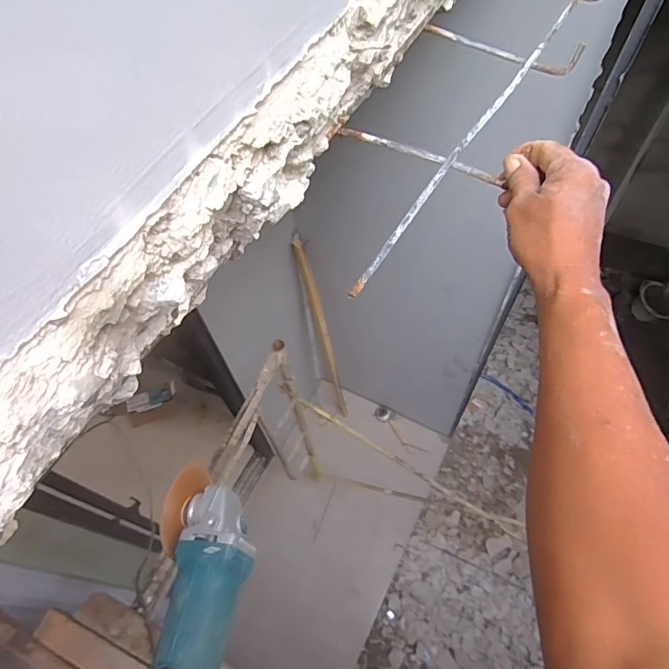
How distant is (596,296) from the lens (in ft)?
1.133

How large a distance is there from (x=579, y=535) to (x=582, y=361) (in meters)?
0.113

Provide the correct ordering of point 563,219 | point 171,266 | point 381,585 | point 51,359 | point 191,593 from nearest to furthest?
point 51,359
point 171,266
point 563,219
point 191,593
point 381,585

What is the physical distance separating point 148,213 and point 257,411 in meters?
1.275

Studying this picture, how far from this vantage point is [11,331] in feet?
0.668

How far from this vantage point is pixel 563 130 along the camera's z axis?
1220mm

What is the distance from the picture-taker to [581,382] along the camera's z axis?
312mm

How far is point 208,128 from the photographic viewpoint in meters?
0.265

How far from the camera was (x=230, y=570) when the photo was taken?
17.99 inches

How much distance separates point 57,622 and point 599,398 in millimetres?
1319

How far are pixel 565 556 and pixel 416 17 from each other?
1.896ft

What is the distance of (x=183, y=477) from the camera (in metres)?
0.515

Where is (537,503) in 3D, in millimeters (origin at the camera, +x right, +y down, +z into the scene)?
(131, 109, 306)

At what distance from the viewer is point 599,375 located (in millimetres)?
311

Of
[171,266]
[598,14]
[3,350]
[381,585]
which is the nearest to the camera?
[3,350]

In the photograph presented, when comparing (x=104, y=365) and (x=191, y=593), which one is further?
(x=191, y=593)

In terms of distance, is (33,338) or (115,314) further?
(115,314)

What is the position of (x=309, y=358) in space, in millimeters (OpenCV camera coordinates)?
(-144, 136, 2724)

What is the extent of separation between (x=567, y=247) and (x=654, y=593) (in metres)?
0.233

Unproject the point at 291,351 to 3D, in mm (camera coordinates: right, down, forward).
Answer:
(-249, 98, 2752)

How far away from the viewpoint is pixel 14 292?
19.9 cm

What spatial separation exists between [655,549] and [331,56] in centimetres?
37.6

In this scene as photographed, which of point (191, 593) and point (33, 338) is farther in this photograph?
point (191, 593)
